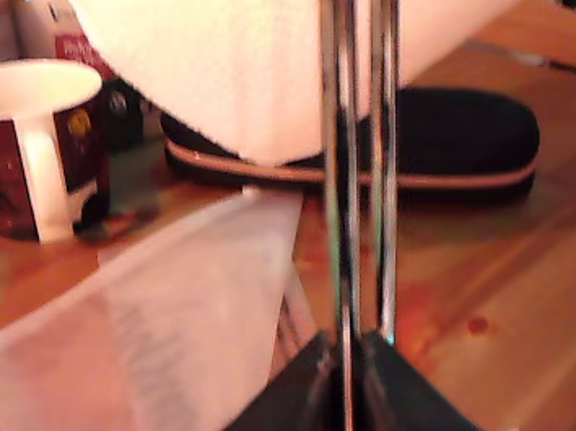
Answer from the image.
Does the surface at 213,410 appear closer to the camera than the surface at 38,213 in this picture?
Yes

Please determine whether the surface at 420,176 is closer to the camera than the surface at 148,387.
No

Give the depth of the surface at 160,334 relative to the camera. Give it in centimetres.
34.6

